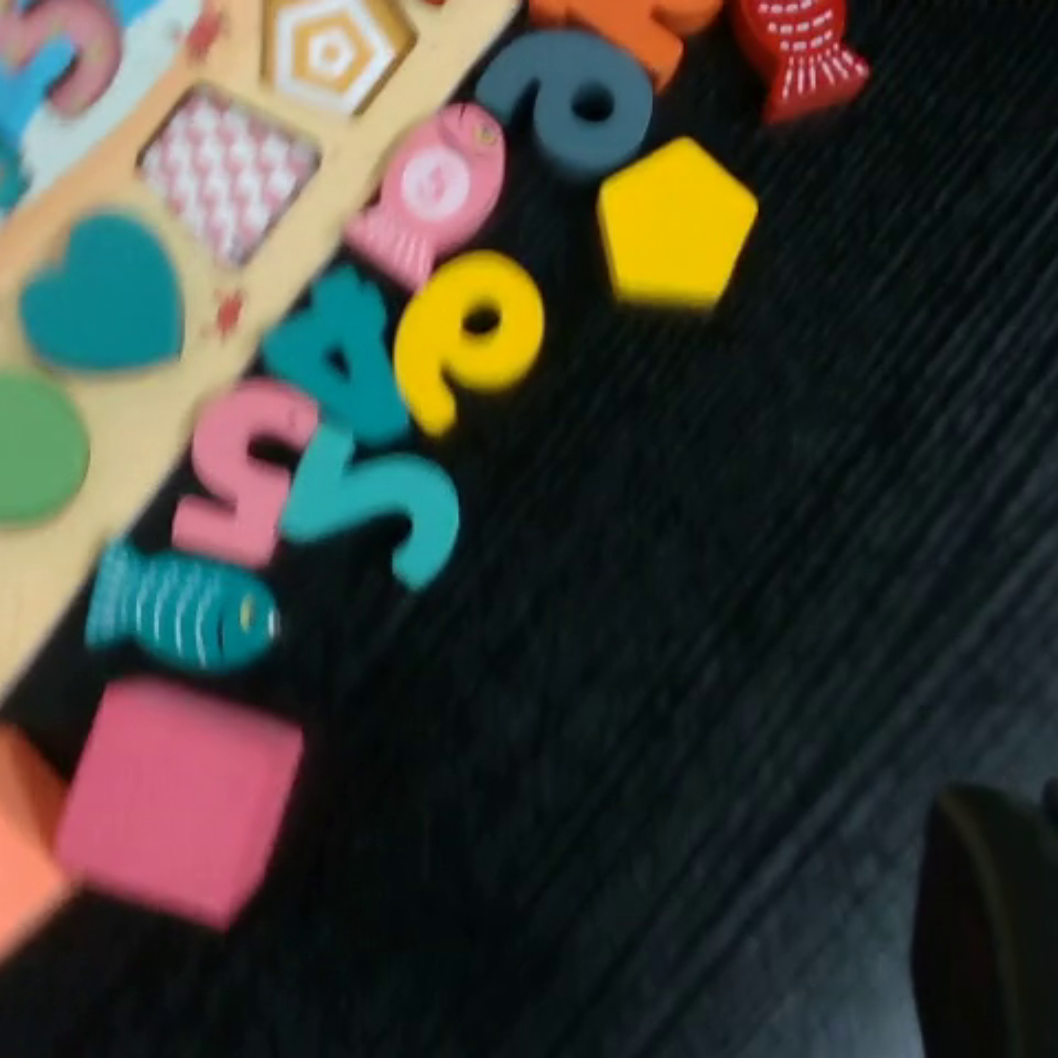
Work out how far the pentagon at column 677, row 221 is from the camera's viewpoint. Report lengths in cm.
Its depth is about 29.5 cm.
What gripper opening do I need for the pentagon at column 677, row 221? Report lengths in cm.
roughly 3.3 cm
